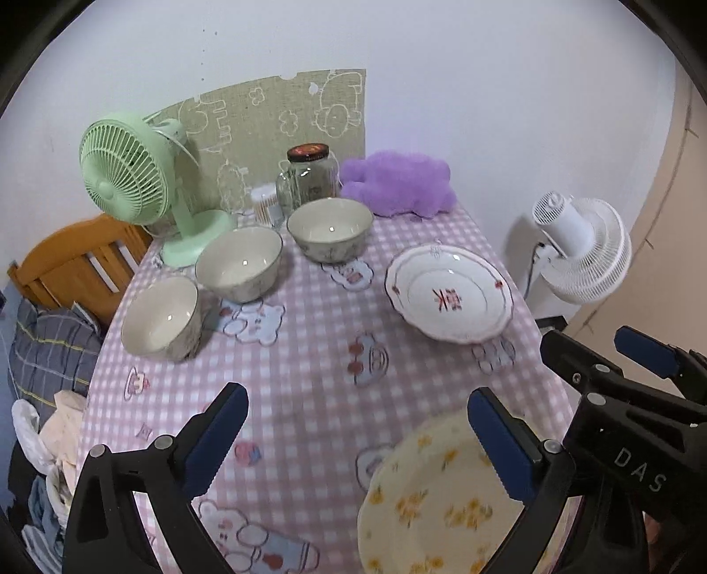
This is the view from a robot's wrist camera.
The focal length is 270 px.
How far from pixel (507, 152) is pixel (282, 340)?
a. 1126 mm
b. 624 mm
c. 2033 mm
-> b
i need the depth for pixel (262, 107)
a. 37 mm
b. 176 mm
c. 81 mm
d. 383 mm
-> d
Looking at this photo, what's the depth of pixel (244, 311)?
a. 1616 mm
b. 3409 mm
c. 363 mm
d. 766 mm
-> c
